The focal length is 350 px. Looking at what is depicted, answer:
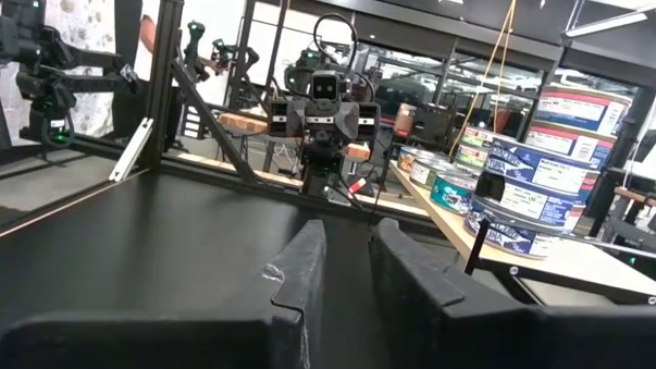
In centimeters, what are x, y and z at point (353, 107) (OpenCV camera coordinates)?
(4.1, -12.6, 57.7)

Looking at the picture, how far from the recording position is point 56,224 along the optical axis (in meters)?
0.46

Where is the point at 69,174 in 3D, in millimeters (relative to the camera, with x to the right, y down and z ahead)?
(-470, -18, 626)

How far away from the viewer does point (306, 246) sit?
0.09 metres

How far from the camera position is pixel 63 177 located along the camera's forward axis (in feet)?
1.99

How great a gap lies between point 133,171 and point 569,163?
736 mm

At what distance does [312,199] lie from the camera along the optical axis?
0.77 metres

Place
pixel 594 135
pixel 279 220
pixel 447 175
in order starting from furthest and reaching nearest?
pixel 279 220, pixel 447 175, pixel 594 135

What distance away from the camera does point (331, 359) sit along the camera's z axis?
348 millimetres

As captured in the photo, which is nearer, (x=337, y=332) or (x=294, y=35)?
(x=337, y=332)

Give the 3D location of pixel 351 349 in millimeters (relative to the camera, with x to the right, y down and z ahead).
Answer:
(25, 171, 369)

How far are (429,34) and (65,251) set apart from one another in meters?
3.69

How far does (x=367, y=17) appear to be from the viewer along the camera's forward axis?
3.45 meters

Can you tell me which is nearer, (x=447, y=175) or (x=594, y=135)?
(x=594, y=135)

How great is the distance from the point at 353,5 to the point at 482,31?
1.30 meters

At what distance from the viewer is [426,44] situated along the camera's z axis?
3.50 m

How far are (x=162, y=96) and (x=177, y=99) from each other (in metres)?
0.03

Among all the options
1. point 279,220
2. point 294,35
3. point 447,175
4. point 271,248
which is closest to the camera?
point 447,175

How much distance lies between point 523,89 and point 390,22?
1555mm

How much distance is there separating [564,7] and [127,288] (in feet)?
14.51

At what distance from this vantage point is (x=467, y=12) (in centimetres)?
342.8

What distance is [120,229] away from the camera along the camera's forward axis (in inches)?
19.07

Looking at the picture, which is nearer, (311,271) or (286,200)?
(311,271)
